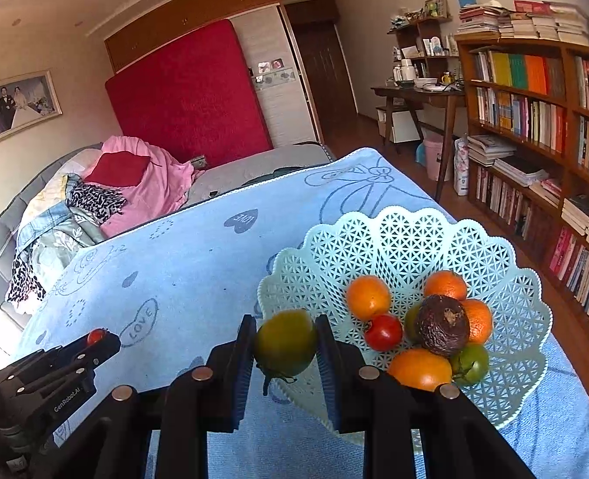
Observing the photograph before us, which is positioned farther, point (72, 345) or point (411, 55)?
point (411, 55)

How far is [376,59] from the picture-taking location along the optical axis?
9.821ft

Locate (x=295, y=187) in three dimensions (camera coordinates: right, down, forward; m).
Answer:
(0.002, -0.097, 0.492)

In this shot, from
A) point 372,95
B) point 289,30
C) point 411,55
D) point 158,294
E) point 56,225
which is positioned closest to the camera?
point 158,294

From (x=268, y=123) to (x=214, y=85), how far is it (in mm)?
830

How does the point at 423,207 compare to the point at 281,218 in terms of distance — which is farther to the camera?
the point at 281,218

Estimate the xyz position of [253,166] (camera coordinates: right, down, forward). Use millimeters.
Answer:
(-307, -550, 1954)

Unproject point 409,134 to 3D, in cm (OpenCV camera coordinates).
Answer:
(121.5, -111.4, 248.6)

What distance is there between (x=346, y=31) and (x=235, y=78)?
2.689 metres

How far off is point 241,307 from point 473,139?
1676 mm

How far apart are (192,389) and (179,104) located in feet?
10.885

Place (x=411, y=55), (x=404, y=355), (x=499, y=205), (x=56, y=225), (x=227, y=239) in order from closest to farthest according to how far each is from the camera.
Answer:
(x=404, y=355) < (x=227, y=239) < (x=56, y=225) < (x=499, y=205) < (x=411, y=55)

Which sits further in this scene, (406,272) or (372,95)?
(372,95)

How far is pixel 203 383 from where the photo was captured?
70 mm

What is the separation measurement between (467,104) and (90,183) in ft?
7.979

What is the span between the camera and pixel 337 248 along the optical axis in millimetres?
249

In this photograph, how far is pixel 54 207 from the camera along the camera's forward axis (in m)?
0.930

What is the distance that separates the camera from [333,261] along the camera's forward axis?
246mm

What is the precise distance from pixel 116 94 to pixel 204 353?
3.736 metres

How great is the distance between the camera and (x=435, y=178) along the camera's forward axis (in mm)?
1925

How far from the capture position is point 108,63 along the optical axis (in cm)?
242.9

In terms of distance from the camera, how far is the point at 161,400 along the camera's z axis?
6.5 cm

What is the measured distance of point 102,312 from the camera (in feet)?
1.067
